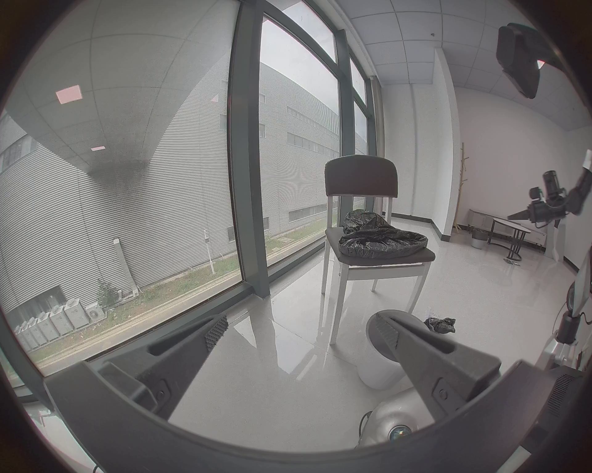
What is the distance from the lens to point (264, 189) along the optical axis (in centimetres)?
97.3

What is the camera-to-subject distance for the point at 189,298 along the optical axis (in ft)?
2.311

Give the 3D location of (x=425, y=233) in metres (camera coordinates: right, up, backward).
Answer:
(2.018, 0.074, -2.070)

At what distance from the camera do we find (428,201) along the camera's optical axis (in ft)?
8.377

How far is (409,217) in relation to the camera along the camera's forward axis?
287.2 centimetres

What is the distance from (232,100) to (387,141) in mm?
3277

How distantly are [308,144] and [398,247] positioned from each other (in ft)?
3.827

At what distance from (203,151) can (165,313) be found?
2.643ft

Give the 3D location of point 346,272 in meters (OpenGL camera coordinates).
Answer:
(0.164, -0.110, -0.499)

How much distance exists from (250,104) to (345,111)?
1569mm

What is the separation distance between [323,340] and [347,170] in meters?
0.806

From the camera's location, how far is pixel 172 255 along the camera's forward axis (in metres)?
0.611

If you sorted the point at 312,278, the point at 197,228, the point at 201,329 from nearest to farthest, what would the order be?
1. the point at 201,329
2. the point at 197,228
3. the point at 312,278

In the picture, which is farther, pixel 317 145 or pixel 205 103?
pixel 317 145

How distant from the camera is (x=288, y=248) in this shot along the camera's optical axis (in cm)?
129.1

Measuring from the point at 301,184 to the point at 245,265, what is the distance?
2.548 ft

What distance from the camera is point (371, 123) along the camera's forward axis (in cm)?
252.4

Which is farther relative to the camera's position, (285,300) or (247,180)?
(285,300)

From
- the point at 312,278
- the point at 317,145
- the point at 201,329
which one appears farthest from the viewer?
the point at 317,145

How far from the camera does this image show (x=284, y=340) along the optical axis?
645 mm

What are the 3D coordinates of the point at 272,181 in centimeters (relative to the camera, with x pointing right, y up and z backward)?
(-15.2, 37.4, -101.2)

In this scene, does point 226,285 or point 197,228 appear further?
point 226,285

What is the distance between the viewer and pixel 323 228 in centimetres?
174.7
